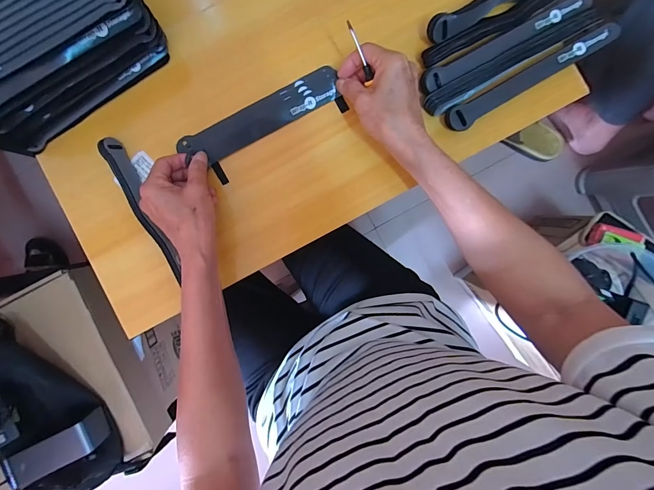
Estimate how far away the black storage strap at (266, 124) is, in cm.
37.6
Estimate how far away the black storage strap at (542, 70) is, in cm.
35.8
